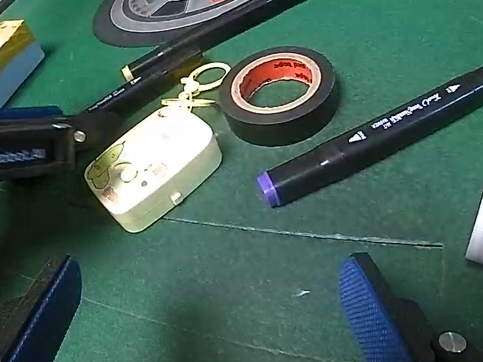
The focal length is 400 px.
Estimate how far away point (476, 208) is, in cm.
12.5
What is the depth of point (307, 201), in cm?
15.5
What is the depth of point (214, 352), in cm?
12.7
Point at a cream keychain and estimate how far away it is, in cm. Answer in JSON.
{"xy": [168, 152], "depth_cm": 17.3}
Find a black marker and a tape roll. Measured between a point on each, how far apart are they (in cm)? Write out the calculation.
Black marker: pixel (380, 138), depth ≈ 14.8 cm
Tape roll: pixel (288, 123), depth ≈ 17.0 cm
Offset in the image plane ≈ 3.4 cm
Depth offset = 17.0 - 14.8 = 2.2 cm
Distance = √(offset in the image plane² + depth offset²) = √(3.4² + 2.2²) = 4.0 cm
